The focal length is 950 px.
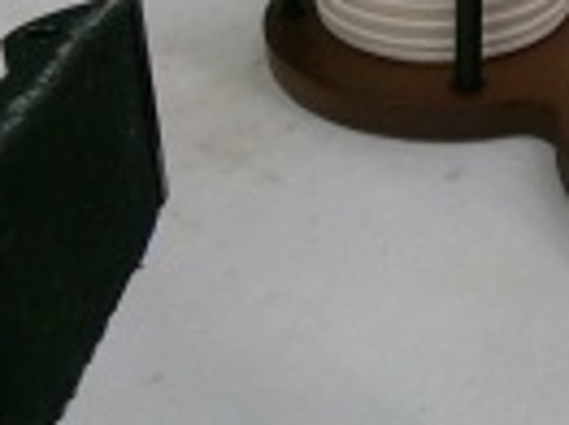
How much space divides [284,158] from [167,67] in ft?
0.203

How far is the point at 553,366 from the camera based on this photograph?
0.167 m

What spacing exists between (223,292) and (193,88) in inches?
3.26

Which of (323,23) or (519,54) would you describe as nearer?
(519,54)

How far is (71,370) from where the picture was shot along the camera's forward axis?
0.093 meters

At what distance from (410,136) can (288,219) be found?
0.126 ft

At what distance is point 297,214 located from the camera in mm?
211

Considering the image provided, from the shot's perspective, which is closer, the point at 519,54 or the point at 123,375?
the point at 123,375

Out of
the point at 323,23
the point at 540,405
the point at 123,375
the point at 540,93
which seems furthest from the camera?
the point at 323,23

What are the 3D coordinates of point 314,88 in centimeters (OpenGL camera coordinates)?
(0.8, 3.1, -23.7)

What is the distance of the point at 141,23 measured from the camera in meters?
0.107

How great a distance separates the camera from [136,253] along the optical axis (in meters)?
0.108

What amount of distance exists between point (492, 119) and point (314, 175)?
0.044 metres

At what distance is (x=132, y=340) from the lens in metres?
0.188

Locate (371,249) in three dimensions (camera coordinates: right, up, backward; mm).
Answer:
(19, -8, -199)

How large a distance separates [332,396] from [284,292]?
0.029 metres

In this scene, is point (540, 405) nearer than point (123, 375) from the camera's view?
Yes

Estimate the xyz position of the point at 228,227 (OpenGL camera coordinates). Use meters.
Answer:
(-0.011, -0.003, -0.211)

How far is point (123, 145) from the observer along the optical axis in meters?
0.103

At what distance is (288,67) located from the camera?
244 millimetres

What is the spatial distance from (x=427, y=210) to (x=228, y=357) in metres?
0.055

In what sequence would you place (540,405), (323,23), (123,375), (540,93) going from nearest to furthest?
(540,405), (123,375), (540,93), (323,23)

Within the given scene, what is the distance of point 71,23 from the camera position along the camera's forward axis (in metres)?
0.098
